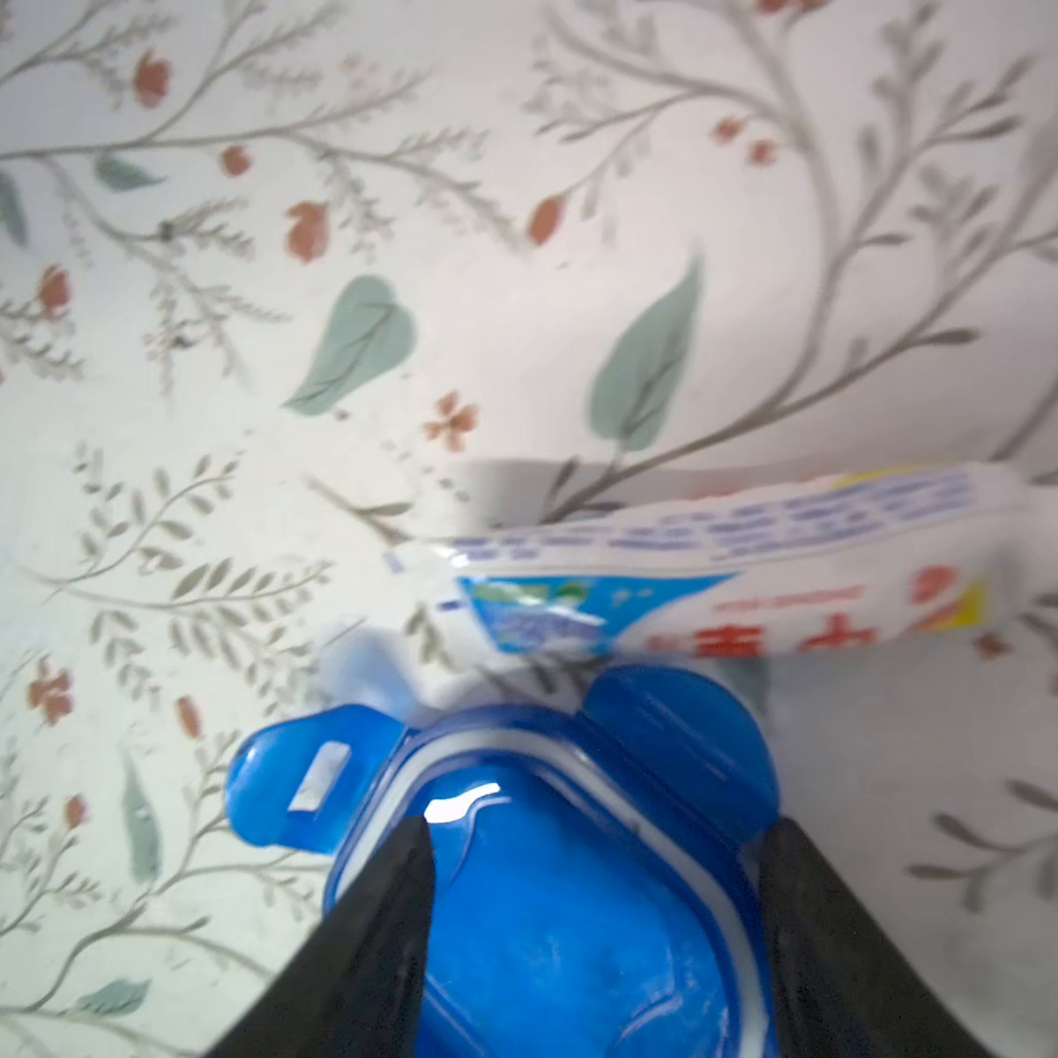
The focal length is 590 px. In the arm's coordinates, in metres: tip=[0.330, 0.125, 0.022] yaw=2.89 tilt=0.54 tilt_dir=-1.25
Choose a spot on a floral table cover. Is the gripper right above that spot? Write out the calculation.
Floral table cover: pixel (330, 280)
Spot straight below the gripper: (621, 816)
Gap right in the picture ≈ -0.062 m
Gap up in the picture ≈ 0.095 m
Picture right, in the arm's axes = (cos(yaw), sin(yaw)) = (cos(2.89), sin(2.89)) = (-0.969, 0.249)
Picture up, in the arm's axes = (-sin(yaw), cos(yaw)) = (-0.249, -0.969)
Move = gap right * picture right + gap up * picture up = -0.062 * (-0.969, 0.249) + 0.095 * (-0.249, -0.969) = (0.036, -0.107) m
Goal = tip + move = (0.330, 0.125) + (0.036, -0.107) = (0.366, 0.018) m
Length of the move = sqrt(0.036^2 + (-0.107)^2) = 0.113 m
Lined up (within 0.02 m)? 0.113 >= 0.02, so no
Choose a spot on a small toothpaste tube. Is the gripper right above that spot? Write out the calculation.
Small toothpaste tube: pixel (841, 560)
Spot straight below the gripper: (621, 816)
Gap right in the picture ≈ 0.035 m
Gap up in the picture ≈ 0.045 m
Picture right, in the arm's axes = (cos(yaw), sin(yaw)) = (cos(2.89), sin(2.89)) = (-0.969, 0.249)
Picture up, in the arm's axes = (-sin(yaw), cos(yaw)) = (-0.249, -0.969)
Move = gap right * picture right + gap up * picture up = 0.035 * (-0.969, 0.249) + 0.045 * (-0.249, -0.969) = (-0.045, -0.035) m
Goal = tip + move = (0.330, 0.125) + (-0.045, -0.035) = (0.285, 0.090) m
Length of the move = sqrt((-0.045)^2 + (-0.035)^2) = 0.057 m
Lined up (within 0.02 m)? 0.057 >= 0.02, so no
